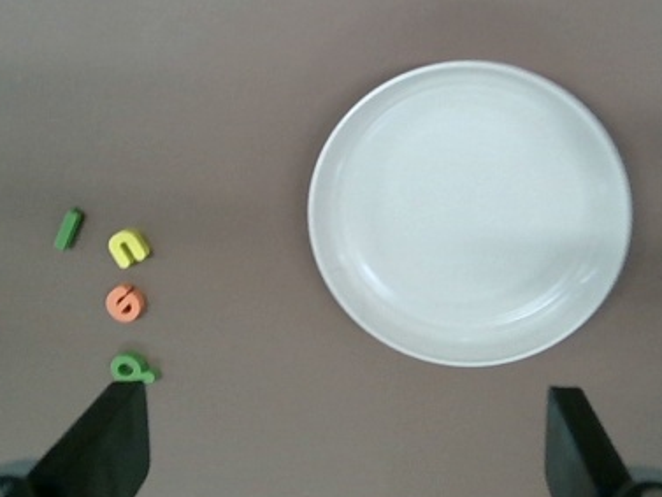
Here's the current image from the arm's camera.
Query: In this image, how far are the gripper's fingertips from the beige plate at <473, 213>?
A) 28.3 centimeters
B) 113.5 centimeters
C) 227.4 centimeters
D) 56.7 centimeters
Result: A
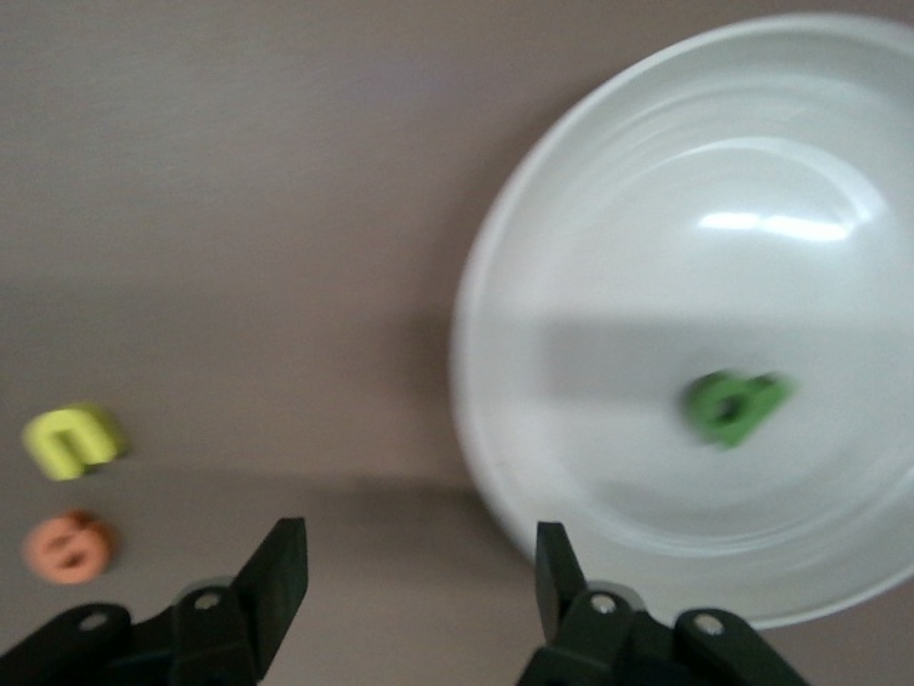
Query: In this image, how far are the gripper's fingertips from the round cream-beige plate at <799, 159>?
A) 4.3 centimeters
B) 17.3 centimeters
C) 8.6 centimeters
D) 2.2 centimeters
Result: B
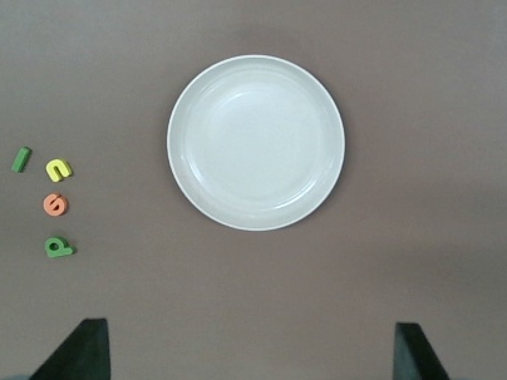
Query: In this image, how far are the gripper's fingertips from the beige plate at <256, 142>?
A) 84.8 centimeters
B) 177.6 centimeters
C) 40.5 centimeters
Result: C
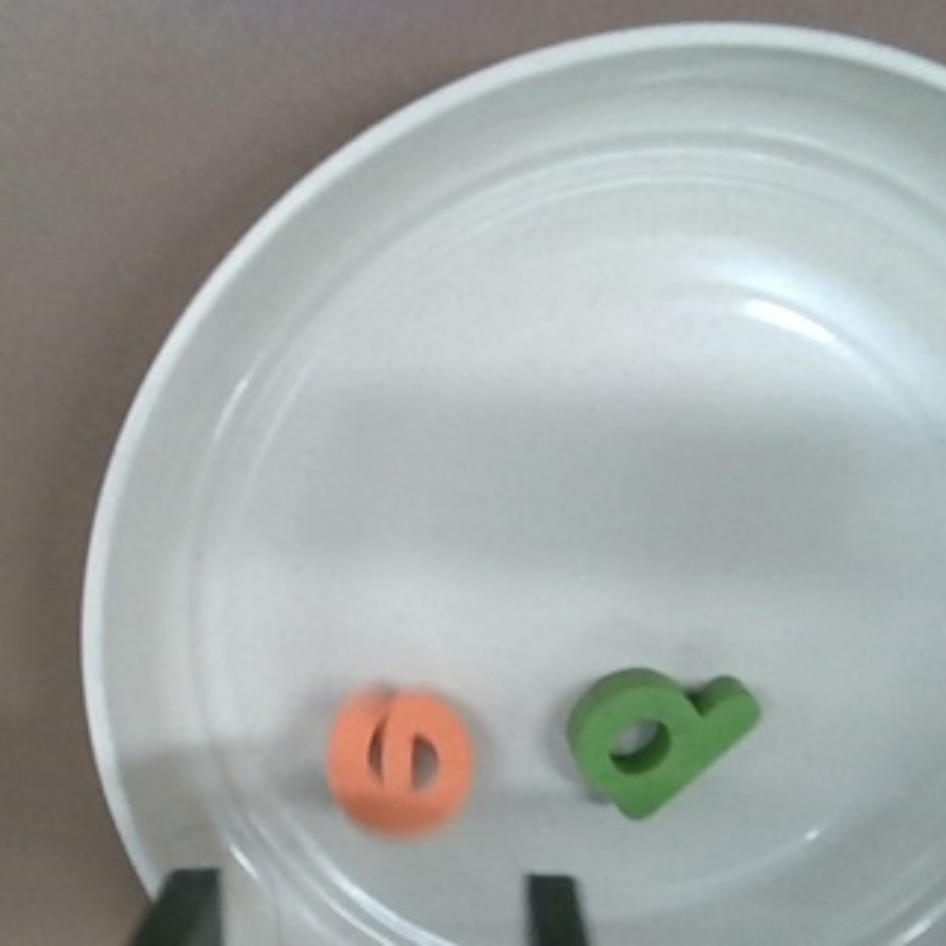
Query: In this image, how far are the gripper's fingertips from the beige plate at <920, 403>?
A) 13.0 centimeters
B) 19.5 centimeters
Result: A
